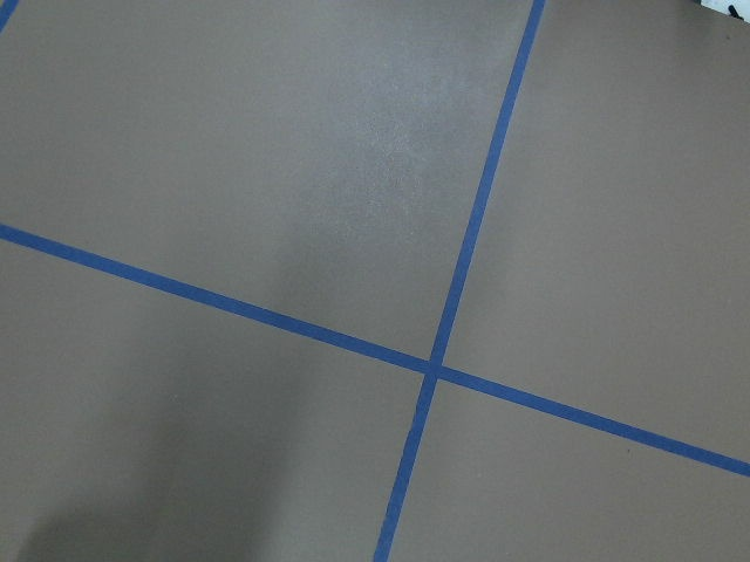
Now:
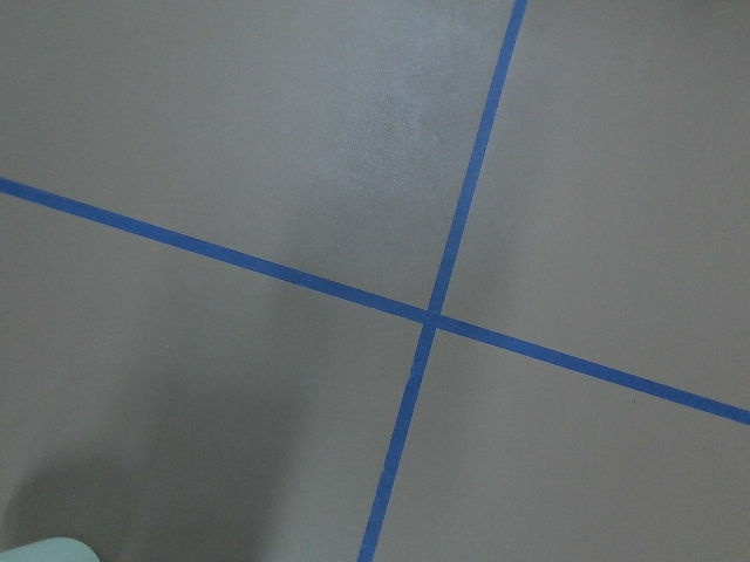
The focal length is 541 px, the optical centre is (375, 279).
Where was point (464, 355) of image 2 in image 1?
[464, 405]
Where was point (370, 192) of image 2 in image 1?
[375, 245]
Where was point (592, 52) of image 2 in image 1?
[588, 109]
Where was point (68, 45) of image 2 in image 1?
[83, 98]
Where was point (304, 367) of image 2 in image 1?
[308, 416]
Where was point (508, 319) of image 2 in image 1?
[506, 369]
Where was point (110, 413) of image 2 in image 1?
[119, 463]
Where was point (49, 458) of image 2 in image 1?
[58, 507]
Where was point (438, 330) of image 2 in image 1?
[440, 381]
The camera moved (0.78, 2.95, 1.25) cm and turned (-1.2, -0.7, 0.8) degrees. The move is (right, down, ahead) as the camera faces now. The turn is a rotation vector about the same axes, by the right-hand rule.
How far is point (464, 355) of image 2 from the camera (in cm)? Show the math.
Same point in image 1: (464, 405)
Lens distortion: small
With the camera's turn undone = (464, 405) rotated by (1.2, 0.7, -0.8) degrees = (472, 392)
Parallax in y = 392 - 355 = 37 px
Pixels from centre = 392 - 279 = 113 px
Depth = (focal length * move down - pixels from centre * move ahead) / parallax = (541 * 2.95 - 113 * 1.25) / 37 = (1595.95 - 141.25) / 37 = 1454.7 / 37 = 39.3 cm
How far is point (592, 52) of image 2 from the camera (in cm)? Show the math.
Same point in image 1: (588, 109)
Lens distortion: small
With the camera's turn undone = (588, 109) rotated by (1.2, 0.7, -0.8) degrees = (595, 93)
Parallax in y = 93 - 52 = 41 px
Pixels from centre = 93 - 279 = -186 px
Depth = (focal length * move down - pixels from centre * move ahead) / parallax = (541 * 2.95 - (-186) * 1.25) / 41 = (1595.95 - (-232.5)) / 41 = 1828.45 / 41 = 44.6 cm
